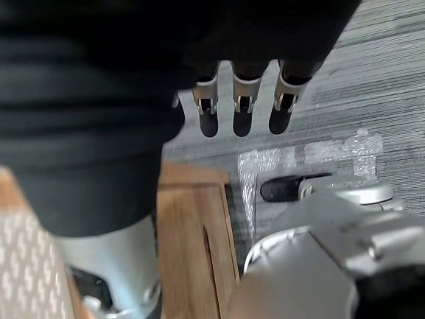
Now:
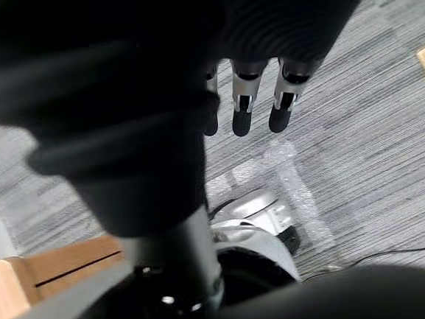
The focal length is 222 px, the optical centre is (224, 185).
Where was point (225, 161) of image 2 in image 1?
[302, 133]
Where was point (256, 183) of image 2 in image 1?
[325, 167]
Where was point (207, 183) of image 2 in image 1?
[272, 150]
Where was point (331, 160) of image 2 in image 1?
[418, 172]
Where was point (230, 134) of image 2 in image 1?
[317, 106]
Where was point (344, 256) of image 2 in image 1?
hidden
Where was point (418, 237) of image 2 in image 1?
out of view
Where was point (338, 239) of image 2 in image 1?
hidden
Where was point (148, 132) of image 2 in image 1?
moved
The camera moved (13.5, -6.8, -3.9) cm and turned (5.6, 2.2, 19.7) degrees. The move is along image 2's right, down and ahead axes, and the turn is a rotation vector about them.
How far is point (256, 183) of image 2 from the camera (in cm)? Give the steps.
In image 1: (325, 167)
Lens distortion: small
Corrected for the turn = (325, 167) rotated by (-5.6, -2.2, -19.7) degrees = (306, 158)
Disparity in x = 306 - 256 = 50 px
Pixels from centre = 306 - 224 = 82 px
Depth = (focal length · move right - pixels from centre · move ahead) / disparity = (222 · 13.5 - 82 · (-3.9)) / 50 = (2997 - (-319.8)) / 50 = 3316.8 / 50 = 66.3 cm
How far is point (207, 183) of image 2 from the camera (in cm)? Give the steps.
In image 1: (272, 150)
Lens distortion: small
Corrected for the turn = (272, 150) rotated by (-5.6, -2.2, -19.7) degrees = (252, 159)
Disparity in x = 252 - 207 = 45 px
Pixels from centre = 252 - 224 = 28 px
Depth = (focal length · move right - pixels from centre · move ahead) / disparity = (222 · 13.5 - 28 · (-3.9)) / 45 = (2997 - (-109.2)) / 45 = 3106.2 / 45 = 69.0 cm
